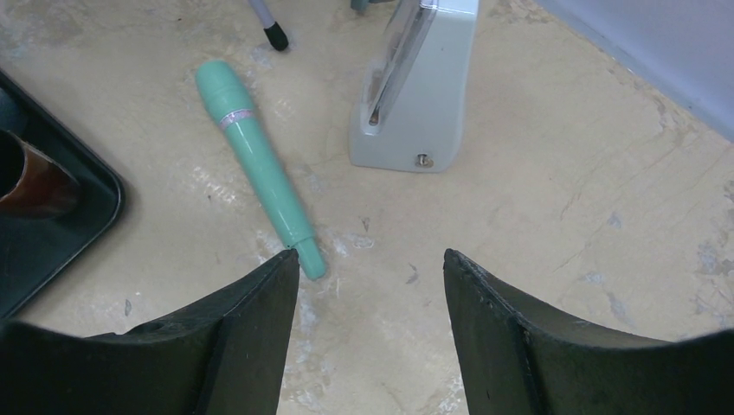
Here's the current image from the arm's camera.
Prompt: Would a small pan to the left move the brown cup closer to the edge of the picture?
Response: no

Prompt: Suppose a robot must pull the brown cup, not push it, so it ends up further off-centre in the image. Which side of the brown cup should the gripper hold, left or right?
Response: left

